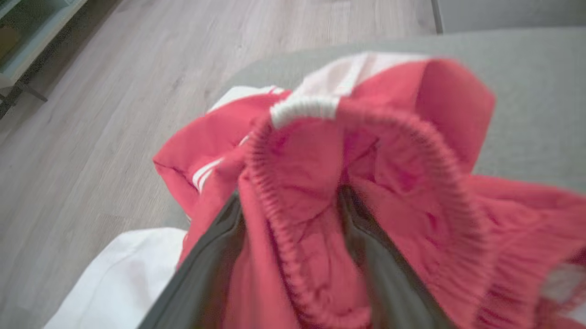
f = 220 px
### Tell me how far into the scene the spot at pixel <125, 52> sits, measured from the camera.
112.7 centimeters

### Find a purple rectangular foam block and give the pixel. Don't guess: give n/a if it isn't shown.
n/a

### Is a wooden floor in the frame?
Yes

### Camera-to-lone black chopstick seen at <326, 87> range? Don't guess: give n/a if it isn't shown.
n/a

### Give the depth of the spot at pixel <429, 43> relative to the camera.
22.4 centimeters

